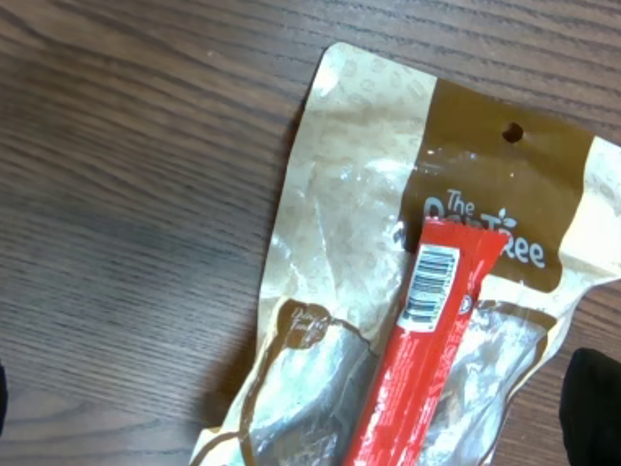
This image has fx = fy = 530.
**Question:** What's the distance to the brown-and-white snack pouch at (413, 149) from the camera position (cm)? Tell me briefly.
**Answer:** Roughly 19.9 cm.

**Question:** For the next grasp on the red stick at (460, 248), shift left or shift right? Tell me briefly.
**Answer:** Easy: right.

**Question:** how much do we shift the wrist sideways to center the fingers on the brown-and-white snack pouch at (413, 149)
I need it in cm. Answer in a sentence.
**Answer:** My estimate is 5.2 cm right.

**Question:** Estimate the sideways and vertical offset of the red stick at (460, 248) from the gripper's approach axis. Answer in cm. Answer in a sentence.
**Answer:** The gripper should go 6.7 cm right and 3.0 cm down.

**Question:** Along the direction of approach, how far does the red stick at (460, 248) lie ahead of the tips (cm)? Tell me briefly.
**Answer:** About 9.1 cm along the axis.

